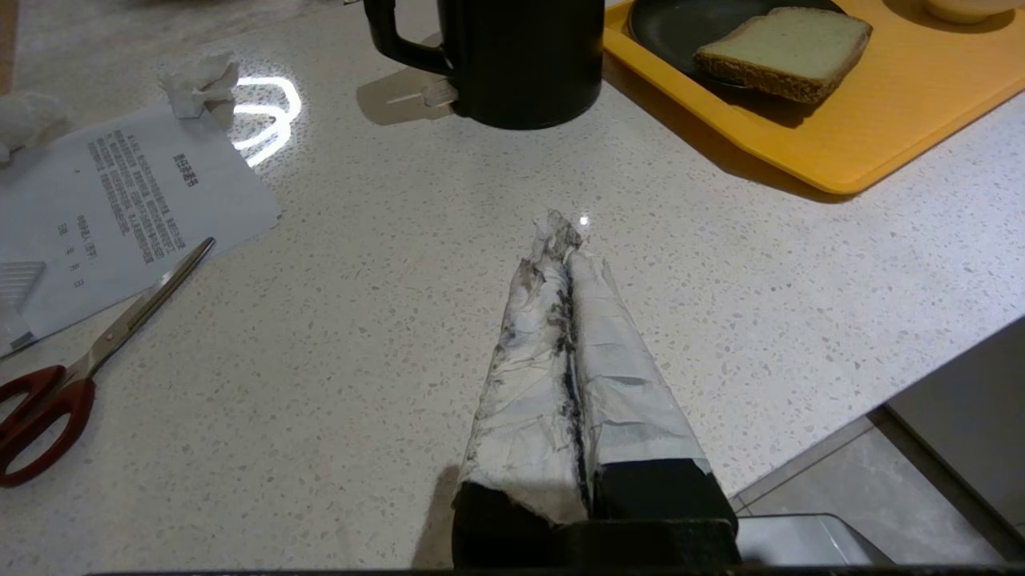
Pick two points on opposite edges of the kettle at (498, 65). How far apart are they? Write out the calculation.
Physical size ≈ 16.3 cm
Edges: (405, 65), (601, 65)
Apparent size = 601 - 405 = 196 px
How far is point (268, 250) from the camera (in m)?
0.392
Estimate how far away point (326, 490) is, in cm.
28.1
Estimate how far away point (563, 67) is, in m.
0.414
